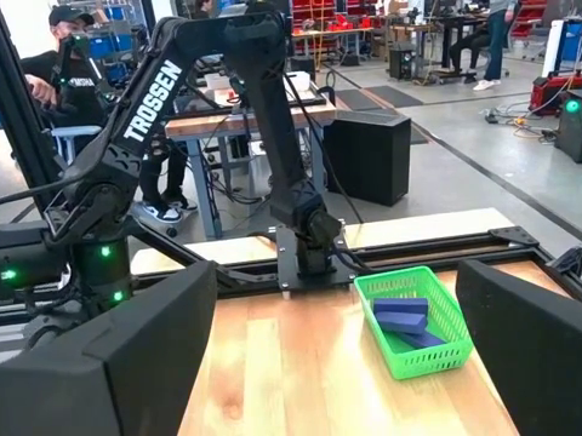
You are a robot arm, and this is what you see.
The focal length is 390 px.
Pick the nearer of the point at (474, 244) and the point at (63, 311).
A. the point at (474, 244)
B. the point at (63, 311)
B. the point at (63, 311)
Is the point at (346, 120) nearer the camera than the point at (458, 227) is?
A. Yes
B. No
B. No
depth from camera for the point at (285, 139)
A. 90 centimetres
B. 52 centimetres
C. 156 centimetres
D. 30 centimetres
B. 52 centimetres
